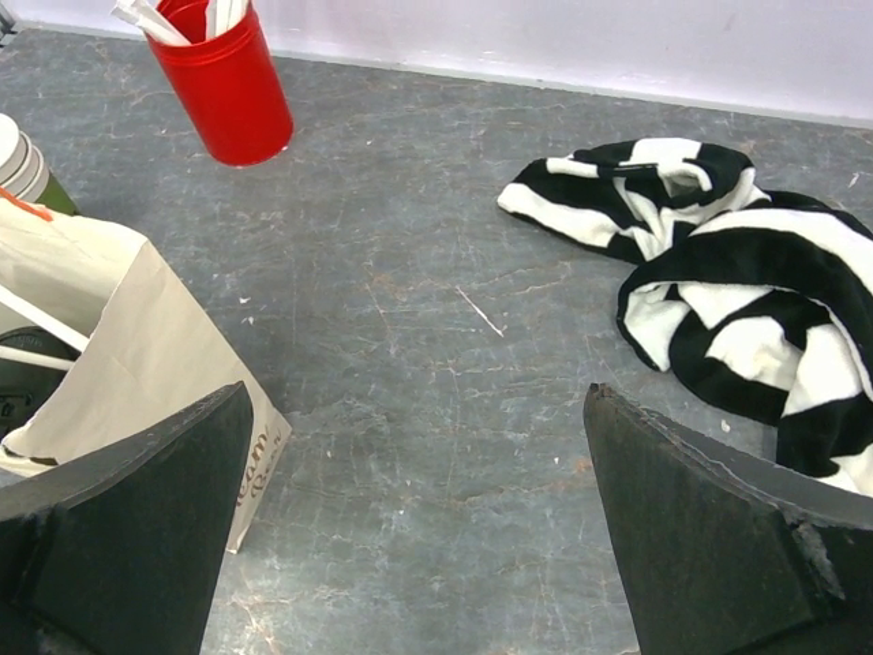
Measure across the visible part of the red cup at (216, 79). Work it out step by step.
True size ≈ 9.9 cm
Opposite edges: (176, 93), (270, 61)
Apparent size = √((270 − 176)² + (93 − 61)²) = 99 px
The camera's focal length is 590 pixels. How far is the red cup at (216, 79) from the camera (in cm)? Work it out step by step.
Distance from the camera = focal length × true size / apparent size = 590 × 9.9 / 99 = 59.0 cm
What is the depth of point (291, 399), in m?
0.53
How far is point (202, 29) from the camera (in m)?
0.61
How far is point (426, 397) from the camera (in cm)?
52.0
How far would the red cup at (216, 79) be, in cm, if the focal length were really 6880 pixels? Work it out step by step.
Distance from the camera = focal length × true size / apparent size = 6880 × 9.9 / 99 = 688.0 cm
